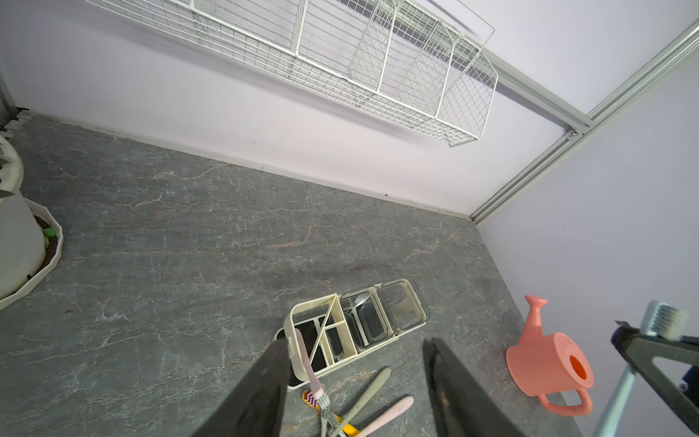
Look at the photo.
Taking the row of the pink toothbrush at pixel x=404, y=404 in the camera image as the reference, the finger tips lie above it.
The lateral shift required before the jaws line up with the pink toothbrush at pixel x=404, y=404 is 86 millimeters right.
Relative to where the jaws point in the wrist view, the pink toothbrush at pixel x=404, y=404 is 358 millimeters down.
